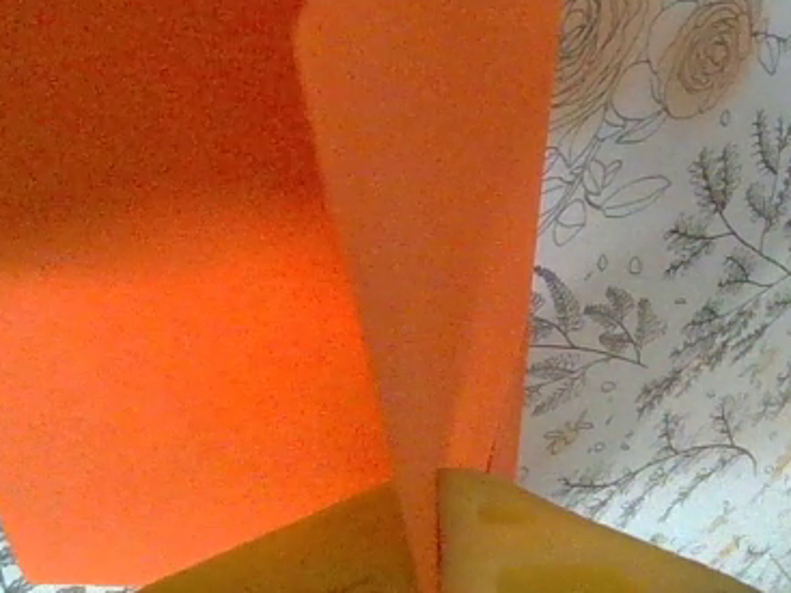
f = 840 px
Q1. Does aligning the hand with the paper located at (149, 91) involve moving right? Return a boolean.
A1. False

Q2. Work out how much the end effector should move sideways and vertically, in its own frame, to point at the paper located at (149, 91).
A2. Left 3.1 cm, then up 4.3 cm

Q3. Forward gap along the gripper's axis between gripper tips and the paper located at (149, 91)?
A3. Approx. 1.7 cm

